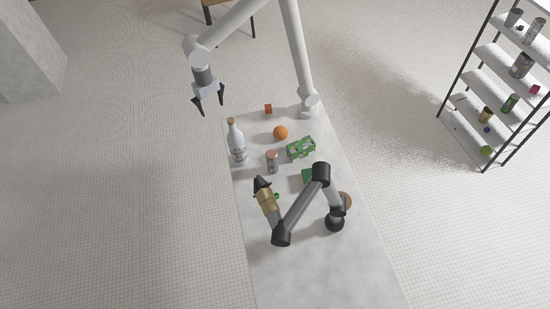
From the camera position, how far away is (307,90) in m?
1.608

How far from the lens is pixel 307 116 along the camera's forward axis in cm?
173.2

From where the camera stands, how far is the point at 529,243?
2042 mm

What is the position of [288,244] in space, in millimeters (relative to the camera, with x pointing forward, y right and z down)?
(1062, 43, 281)

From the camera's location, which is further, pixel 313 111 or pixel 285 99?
pixel 285 99

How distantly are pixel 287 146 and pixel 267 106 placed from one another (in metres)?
0.306

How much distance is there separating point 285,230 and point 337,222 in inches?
14.55

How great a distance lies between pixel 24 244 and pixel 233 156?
5.567 feet

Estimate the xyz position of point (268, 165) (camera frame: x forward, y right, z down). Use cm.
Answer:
(152.1, -2.9, 4.8)

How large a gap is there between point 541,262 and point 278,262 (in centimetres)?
167.5

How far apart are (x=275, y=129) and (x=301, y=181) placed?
291mm

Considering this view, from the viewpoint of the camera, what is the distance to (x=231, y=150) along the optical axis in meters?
1.513

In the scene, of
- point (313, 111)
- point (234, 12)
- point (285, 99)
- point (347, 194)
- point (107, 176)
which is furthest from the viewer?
point (285, 99)

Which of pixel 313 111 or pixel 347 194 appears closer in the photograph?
pixel 347 194

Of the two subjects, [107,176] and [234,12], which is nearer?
[234,12]

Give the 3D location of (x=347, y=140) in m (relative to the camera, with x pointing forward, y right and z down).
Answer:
(2.553, 0.543, -0.109)

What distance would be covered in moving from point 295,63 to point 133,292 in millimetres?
1618

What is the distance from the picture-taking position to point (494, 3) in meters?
1.851

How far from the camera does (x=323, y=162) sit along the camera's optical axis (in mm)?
1107

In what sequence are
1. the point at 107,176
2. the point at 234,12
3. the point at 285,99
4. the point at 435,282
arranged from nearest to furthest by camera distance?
the point at 234,12, the point at 435,282, the point at 107,176, the point at 285,99

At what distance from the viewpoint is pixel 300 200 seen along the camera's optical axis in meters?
1.080

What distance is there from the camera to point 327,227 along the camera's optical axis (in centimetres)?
139.8

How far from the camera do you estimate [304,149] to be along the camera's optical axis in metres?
1.565
